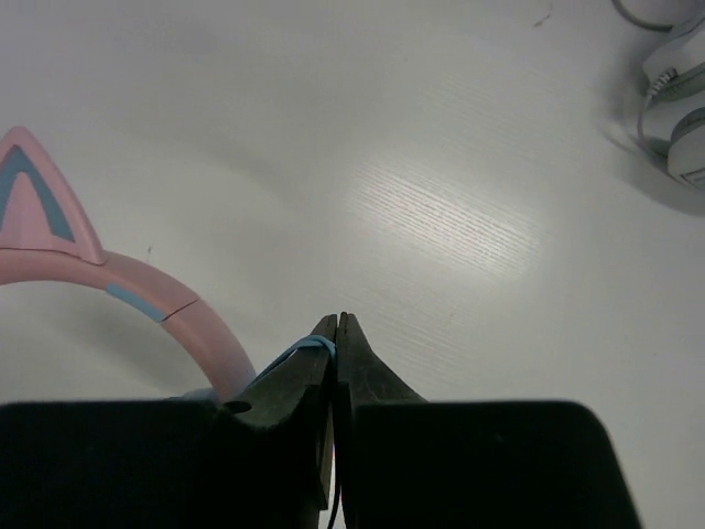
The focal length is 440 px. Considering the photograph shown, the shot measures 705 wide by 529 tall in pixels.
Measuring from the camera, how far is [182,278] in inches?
13.40

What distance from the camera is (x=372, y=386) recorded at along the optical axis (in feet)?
0.279

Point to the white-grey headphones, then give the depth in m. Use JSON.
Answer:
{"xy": [676, 121], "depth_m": 0.349}

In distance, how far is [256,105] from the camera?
349 millimetres

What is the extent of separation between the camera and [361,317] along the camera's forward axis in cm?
35.1

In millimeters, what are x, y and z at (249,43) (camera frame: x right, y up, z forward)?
(-85, 182, 350)

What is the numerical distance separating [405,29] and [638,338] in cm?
33.0

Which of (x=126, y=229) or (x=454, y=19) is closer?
(x=126, y=229)

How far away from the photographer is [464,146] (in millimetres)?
363

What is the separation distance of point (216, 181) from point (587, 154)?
1.028ft

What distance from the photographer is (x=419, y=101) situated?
1.185 ft

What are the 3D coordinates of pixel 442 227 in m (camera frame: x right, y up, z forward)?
(0.072, 0.033, 0.360)

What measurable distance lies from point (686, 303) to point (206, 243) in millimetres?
412

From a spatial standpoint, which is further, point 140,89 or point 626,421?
point 626,421

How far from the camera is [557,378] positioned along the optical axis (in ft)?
1.193

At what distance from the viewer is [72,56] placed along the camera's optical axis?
0.338m

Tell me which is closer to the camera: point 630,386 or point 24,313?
point 24,313

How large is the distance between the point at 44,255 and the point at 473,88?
0.334 m

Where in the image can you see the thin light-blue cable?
(315, 339)
